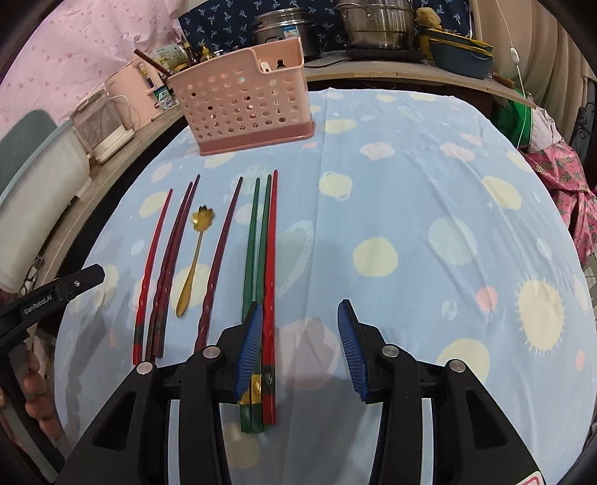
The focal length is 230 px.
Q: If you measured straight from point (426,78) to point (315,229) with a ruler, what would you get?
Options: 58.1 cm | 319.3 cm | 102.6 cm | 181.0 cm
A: 58.1 cm
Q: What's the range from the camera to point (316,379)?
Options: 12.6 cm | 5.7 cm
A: 12.6 cm
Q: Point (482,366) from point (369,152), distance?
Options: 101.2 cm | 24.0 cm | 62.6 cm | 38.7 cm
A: 24.0 cm
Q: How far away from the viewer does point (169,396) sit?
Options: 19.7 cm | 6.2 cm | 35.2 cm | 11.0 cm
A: 6.2 cm
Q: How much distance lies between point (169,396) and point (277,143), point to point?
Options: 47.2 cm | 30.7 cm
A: 30.7 cm
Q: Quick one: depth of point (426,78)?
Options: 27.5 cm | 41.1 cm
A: 41.1 cm
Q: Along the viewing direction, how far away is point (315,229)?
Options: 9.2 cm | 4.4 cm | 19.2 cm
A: 19.2 cm
